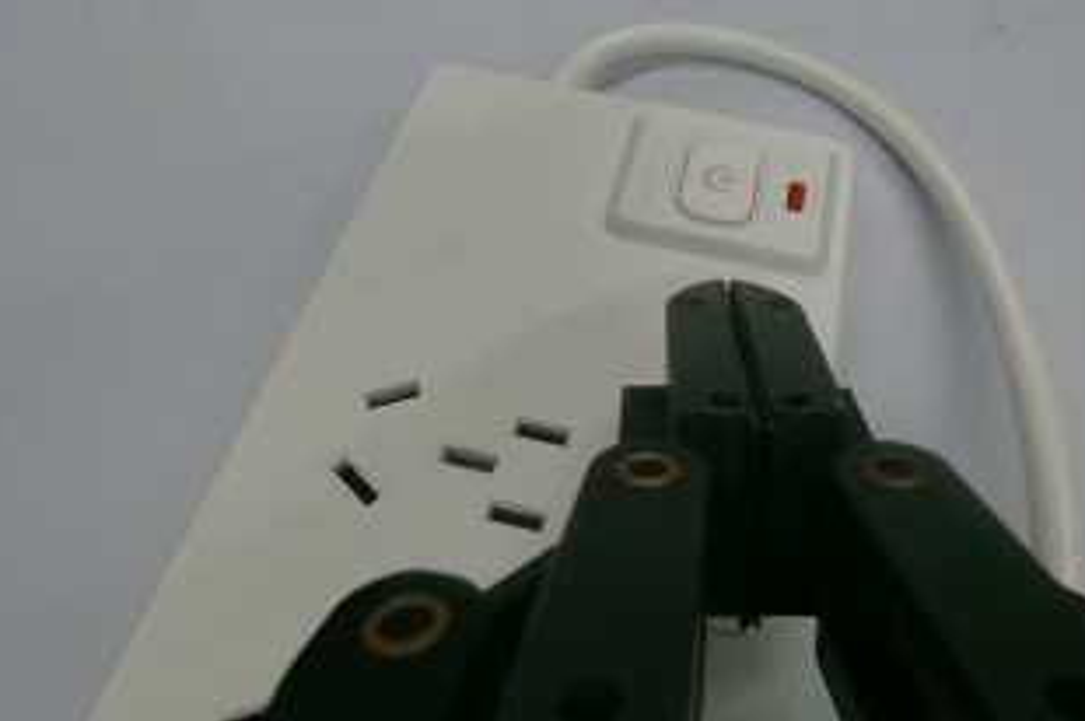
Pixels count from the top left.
the power button near (722, 173) physical width (millimeters): 13
